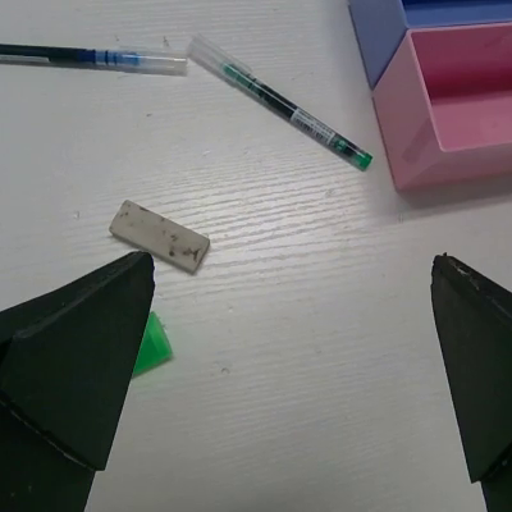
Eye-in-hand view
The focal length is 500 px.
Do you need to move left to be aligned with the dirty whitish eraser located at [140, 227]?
Yes
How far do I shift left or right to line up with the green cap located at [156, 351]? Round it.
Left: 8 centimeters
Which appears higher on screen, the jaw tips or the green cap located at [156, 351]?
The jaw tips
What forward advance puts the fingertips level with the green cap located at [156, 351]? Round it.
About 3 centimeters
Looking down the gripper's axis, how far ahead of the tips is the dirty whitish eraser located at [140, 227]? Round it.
About 9 centimeters
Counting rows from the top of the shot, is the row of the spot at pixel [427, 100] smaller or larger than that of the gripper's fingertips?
Smaller
